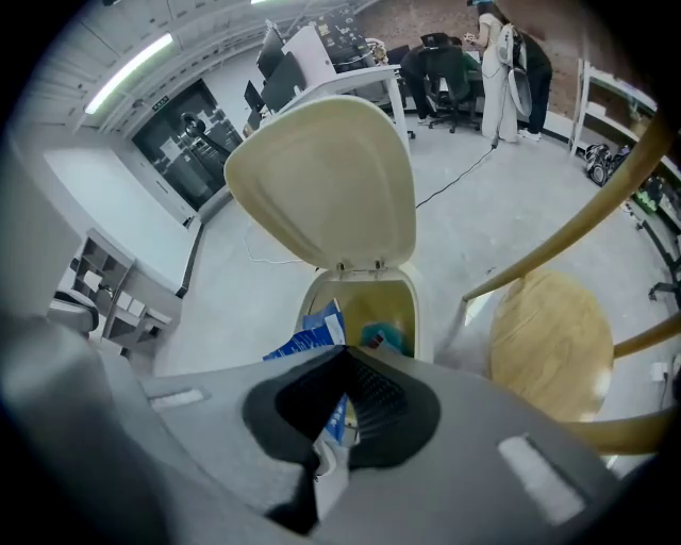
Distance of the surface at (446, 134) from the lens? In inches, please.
54in

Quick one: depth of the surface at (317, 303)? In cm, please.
30cm

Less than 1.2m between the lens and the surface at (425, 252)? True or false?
true

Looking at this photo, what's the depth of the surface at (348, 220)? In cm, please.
17cm

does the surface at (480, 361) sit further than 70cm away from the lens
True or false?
false

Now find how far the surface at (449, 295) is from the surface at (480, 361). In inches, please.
10in

